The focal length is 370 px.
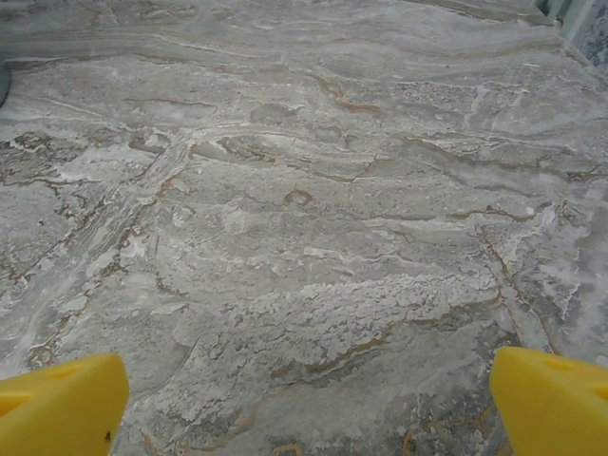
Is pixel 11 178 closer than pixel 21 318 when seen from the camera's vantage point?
No

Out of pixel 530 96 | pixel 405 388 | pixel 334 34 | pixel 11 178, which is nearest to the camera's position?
pixel 405 388

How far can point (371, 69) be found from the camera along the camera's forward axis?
0.921ft

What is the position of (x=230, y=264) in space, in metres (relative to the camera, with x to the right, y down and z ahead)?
(-0.036, 0.017, 0.177)

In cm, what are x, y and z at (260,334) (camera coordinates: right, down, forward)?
(-1.9, 4.5, 15.6)

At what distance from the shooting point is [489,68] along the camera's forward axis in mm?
282

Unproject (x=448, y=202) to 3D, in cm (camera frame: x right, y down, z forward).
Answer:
(7.8, -1.4, 20.0)

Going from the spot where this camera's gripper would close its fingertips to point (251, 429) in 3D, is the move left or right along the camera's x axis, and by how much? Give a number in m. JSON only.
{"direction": "left", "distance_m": 0.021}

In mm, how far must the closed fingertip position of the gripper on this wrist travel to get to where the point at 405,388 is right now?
68

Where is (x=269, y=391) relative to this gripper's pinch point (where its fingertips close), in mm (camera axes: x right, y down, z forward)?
(-15, 27, 49)

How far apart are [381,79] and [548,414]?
0.249 meters

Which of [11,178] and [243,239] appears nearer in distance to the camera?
[243,239]

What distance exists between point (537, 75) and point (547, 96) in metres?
0.027

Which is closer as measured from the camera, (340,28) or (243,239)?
(243,239)

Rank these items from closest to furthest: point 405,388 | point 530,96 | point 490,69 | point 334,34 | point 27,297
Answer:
point 405,388 < point 27,297 < point 530,96 < point 490,69 < point 334,34

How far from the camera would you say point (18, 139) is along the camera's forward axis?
0.233m

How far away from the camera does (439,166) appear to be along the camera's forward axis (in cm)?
21.7

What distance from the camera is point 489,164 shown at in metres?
0.218

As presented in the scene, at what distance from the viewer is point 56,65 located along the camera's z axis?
0.943 feet

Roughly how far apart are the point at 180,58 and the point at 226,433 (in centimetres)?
27.2

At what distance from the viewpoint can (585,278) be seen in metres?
0.171

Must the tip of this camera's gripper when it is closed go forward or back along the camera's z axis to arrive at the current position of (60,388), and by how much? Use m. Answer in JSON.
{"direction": "back", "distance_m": 0.021}

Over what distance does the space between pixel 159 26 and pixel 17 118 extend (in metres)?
0.147

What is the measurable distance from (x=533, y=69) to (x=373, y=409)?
28.0 centimetres

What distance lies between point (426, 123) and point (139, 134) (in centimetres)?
18.5

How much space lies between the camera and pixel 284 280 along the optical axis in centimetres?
17.2

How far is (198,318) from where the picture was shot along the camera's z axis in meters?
0.160
